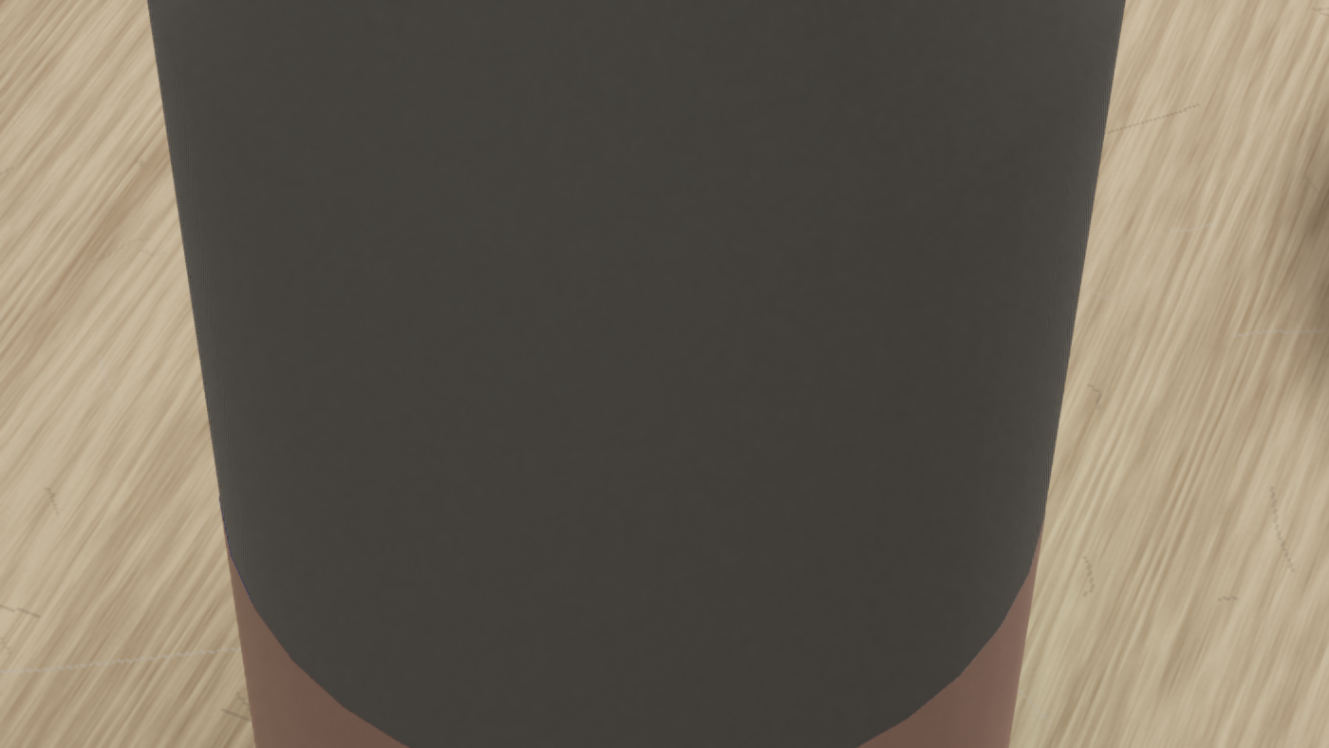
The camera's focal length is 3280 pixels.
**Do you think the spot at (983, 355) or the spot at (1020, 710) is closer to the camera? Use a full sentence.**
In the comparison between the spot at (983, 355) and the spot at (1020, 710), the closer to the camera is the spot at (983, 355).

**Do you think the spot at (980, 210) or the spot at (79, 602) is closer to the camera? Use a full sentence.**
In the comparison between the spot at (980, 210) and the spot at (79, 602), the closer to the camera is the spot at (980, 210).

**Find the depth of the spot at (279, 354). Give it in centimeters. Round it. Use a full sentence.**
In this image, the depth of the spot at (279, 354) is roughly 29 cm.

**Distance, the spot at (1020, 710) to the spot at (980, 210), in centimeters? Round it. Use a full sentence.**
Going straight from the spot at (1020, 710) to the spot at (980, 210) covers 25 cm.

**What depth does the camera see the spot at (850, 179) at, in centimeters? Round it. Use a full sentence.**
The camera sees the spot at (850, 179) at a depth of 26 cm.

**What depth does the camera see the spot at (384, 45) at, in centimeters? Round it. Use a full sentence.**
Looking through the camera, the spot at (384, 45) is about 26 cm away.

